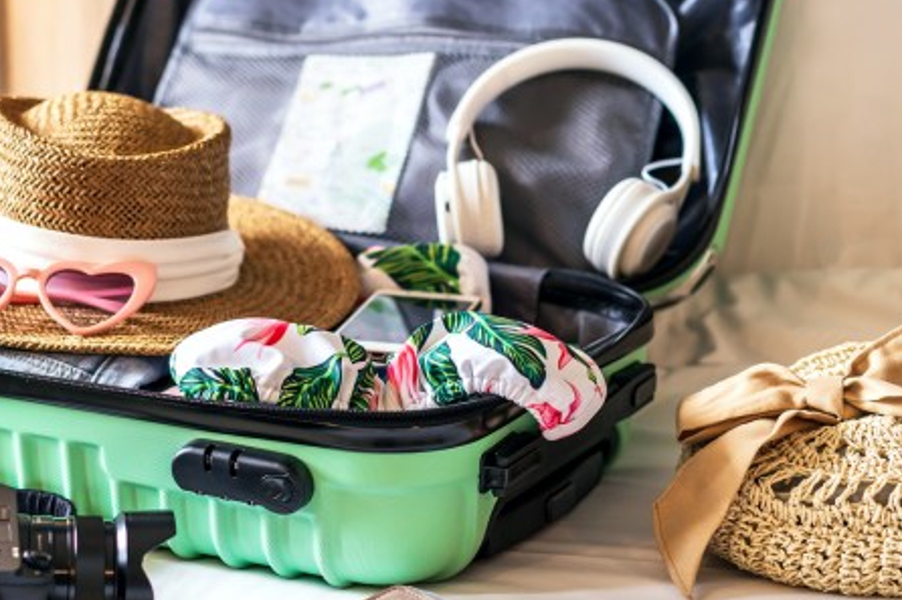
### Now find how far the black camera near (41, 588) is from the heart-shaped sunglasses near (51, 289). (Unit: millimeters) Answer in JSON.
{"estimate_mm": 276}

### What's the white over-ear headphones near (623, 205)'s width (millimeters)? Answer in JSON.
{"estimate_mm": 162}

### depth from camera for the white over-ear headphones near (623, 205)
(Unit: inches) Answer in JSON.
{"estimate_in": 62.4}

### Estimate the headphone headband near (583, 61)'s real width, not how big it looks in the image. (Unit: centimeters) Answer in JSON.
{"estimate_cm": 14.4}

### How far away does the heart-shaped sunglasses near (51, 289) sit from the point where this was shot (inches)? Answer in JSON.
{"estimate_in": 57.7}

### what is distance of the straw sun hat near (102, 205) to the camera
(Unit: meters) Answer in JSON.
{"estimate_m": 1.463}

